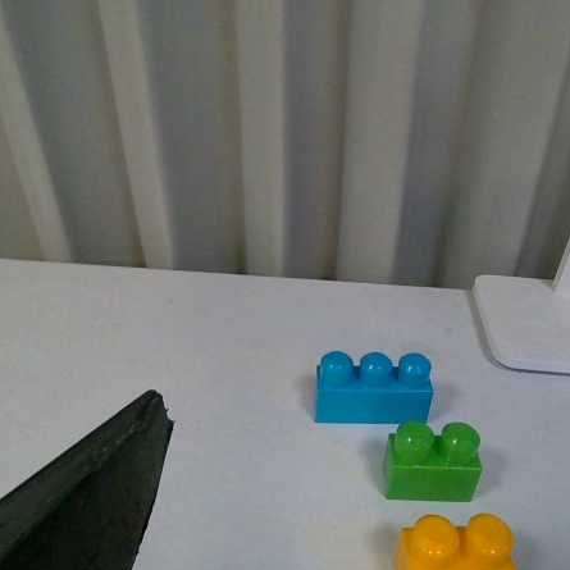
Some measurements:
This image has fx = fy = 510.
[request] Which of these two is further from the camera: the orange-yellow two-stud plastic brick near (447, 564), the green plastic brick near (427, 466)?
[reply] the green plastic brick
[request] Determine whether the green plastic brick near (427, 466) is wider than 41 millimeters. (Y/N)
[reply] Y
